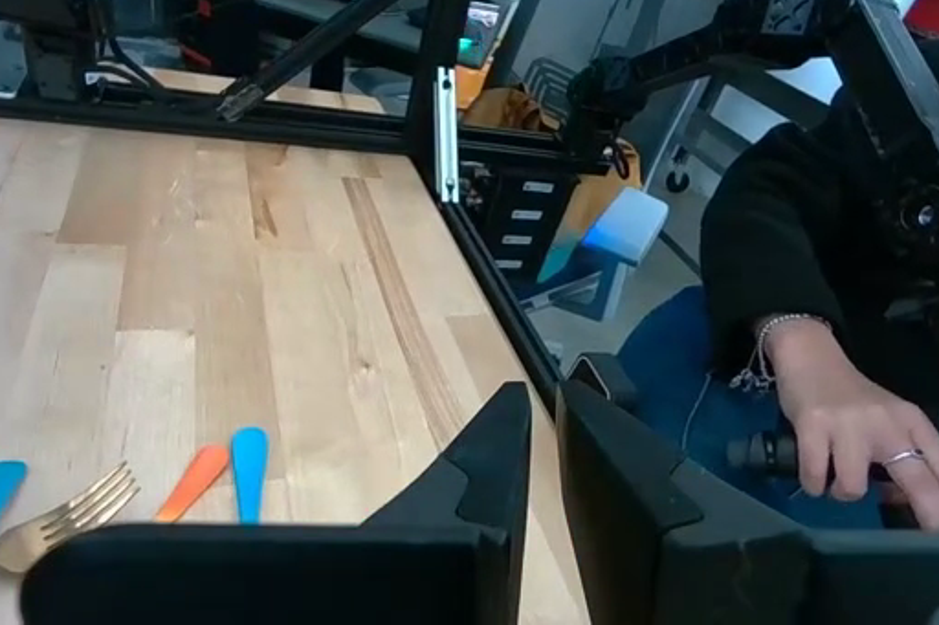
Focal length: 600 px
Tell me: right or left, which direction moves the gripper away from the gold fork located at (21, 548)?
right
Using the wrist camera's axes, express the position of the gold fork located at (21, 548) relative to the orange handle located at (211, 459) as left/right, up/down and forward/back distances. Give it in centimetres. Round it. Use signs: + is left and down and forward.
[6, 3, -6]
